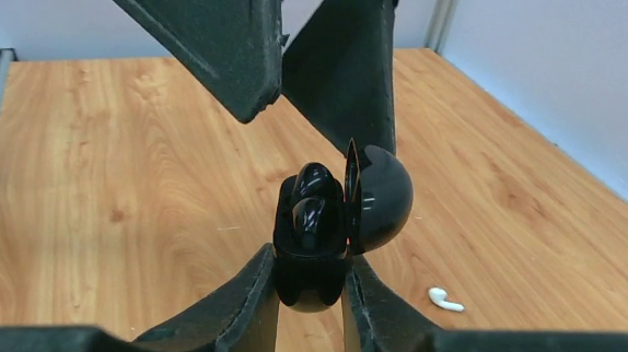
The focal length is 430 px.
Left or right: which way must the jaws travel to line up with the small white earbud at (437, 294)? Format: JSON -> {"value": "right"}
What is the forward (approach-axis) distance from the jaw tips to the small white earbud at (437, 294)? Measure in cm. Format: JSON -> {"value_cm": 9.8}
